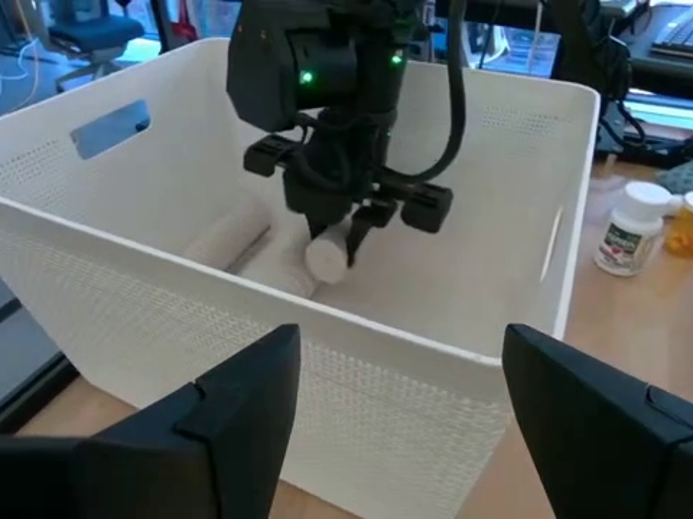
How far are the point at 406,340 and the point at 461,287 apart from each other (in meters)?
0.342

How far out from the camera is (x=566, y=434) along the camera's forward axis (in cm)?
7.9

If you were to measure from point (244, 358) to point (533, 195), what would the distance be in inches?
14.90

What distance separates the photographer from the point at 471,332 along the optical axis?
0.447 metres

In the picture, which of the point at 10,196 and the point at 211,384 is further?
the point at 10,196

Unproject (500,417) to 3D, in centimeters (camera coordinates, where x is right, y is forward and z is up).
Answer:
(5.9, 17.8, -6.1)

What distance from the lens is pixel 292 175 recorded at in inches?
14.16

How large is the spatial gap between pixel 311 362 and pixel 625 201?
42.4 cm

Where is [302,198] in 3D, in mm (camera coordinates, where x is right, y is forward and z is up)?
(-34, 361, 47)

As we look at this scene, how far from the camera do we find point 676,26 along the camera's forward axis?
3.301 ft

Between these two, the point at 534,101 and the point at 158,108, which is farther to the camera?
the point at 158,108

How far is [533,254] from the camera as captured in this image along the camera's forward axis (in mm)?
431

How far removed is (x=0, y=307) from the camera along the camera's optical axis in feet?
5.506

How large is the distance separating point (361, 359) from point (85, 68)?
4.011m

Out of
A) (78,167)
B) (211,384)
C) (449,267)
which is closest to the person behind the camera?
(211,384)

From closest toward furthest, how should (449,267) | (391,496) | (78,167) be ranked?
(391,496), (78,167), (449,267)

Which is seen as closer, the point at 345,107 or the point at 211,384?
the point at 211,384

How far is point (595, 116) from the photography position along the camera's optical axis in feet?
0.992

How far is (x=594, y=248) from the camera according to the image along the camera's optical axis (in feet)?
1.822

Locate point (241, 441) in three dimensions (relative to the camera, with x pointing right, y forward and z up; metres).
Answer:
(-0.016, 0.069, -0.027)

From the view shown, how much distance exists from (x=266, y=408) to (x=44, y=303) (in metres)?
0.291

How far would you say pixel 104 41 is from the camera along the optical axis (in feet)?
10.192

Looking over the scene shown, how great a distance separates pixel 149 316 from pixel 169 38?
3.185 metres
